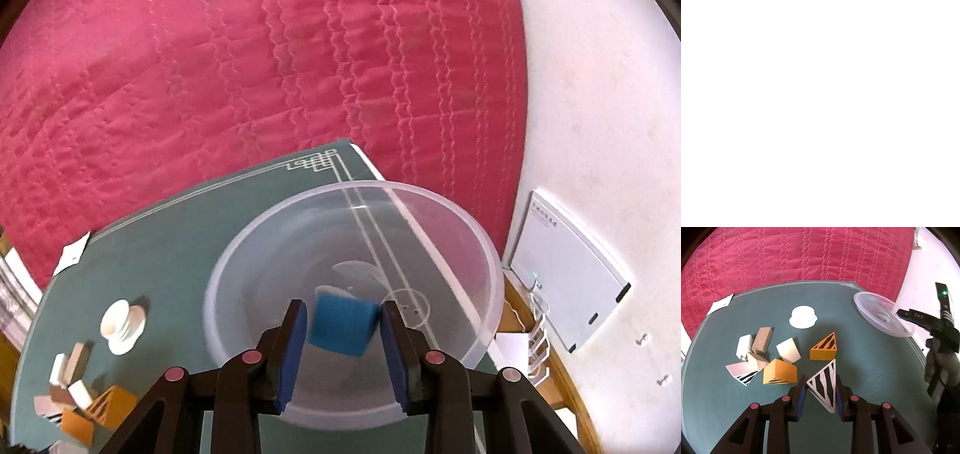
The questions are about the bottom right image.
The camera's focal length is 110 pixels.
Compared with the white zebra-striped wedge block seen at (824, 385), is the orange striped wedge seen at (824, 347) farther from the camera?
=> Yes
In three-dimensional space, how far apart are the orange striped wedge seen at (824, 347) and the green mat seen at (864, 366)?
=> Around 8.4 cm
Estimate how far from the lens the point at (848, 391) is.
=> Around 8.8 cm
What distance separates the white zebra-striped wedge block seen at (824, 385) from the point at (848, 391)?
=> Around 2.3 cm
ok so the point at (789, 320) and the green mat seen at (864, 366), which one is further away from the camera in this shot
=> The point at (789, 320)
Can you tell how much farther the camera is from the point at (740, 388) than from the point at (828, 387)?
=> Around 3.8 cm
